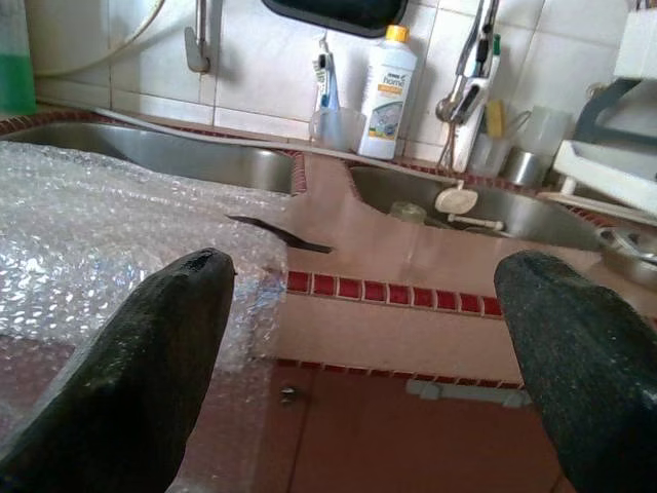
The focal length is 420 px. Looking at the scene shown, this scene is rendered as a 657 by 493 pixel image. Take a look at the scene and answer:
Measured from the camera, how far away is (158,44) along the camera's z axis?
0.740 m

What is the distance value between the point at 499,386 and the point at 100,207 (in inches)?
14.29

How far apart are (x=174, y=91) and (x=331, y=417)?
0.650m

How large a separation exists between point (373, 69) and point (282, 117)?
197 mm

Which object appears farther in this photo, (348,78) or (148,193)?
(348,78)

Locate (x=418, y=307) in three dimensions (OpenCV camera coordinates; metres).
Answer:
(0.068, 0.050, 0.313)

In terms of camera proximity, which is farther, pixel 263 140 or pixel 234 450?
pixel 263 140

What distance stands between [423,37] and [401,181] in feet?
0.892

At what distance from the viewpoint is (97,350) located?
60 millimetres

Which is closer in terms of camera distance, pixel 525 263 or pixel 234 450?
pixel 525 263

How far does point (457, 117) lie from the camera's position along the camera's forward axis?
0.758 meters

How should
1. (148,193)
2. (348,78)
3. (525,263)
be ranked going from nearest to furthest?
(525,263) → (148,193) → (348,78)

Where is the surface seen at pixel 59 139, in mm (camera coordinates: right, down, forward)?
(-437, -165, 660)

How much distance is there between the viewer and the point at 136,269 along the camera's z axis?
0.914ft

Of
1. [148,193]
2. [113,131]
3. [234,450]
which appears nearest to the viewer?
[234,450]

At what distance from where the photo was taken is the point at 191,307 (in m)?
0.075

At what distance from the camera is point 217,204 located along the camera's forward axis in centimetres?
36.8

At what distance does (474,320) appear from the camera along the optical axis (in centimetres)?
31.7

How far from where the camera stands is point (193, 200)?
365 mm

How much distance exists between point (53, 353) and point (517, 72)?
0.862m

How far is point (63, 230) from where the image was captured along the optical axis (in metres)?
0.285

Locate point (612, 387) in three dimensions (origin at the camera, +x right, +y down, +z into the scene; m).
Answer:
(0.042, 0.022, 0.061)

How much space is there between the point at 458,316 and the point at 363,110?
53.5 centimetres
